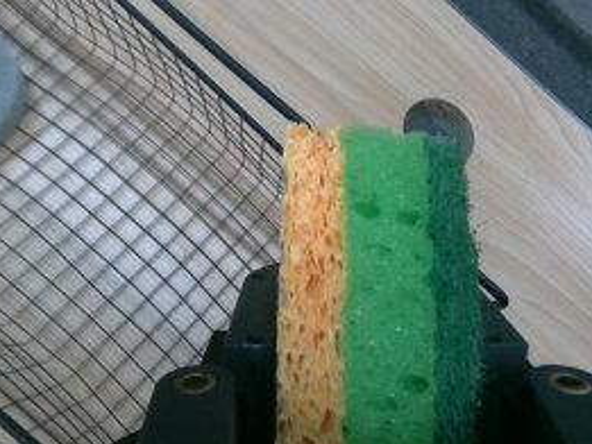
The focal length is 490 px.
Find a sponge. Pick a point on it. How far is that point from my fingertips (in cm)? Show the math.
Where the fingertips would meet: at (351, 300), depth: about 11.2 cm
Sponge: at (377, 318), depth: about 6.6 cm
Ahead = object depth - fingertip depth = 6.6 - 11.2 = -4.6 cm
Right of the fingertips: about 0.0 cm
Down from the fingertips: about 0.0 cm
Straight-line distance = sqrt(ahead^2 + right^2 + down^2) = sqrt((-4.6)^2 + 0.0^2 + 0.0^2) = 4.6 cm
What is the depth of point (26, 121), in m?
0.260
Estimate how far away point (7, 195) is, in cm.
25.1
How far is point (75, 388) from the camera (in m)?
0.240
